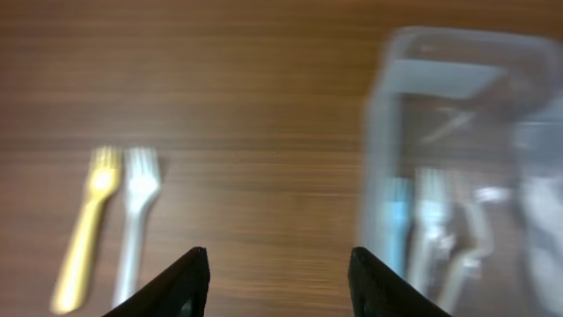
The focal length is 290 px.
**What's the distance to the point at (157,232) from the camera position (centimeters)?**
It's about 28.6 cm away.

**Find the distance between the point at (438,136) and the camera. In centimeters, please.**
Its depth is about 30.3 cm.

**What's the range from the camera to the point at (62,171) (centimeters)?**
Maybe 30.5 cm.

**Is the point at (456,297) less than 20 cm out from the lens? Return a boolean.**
False

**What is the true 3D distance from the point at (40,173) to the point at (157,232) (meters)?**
~0.149 m

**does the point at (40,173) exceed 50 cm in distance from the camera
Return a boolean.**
False

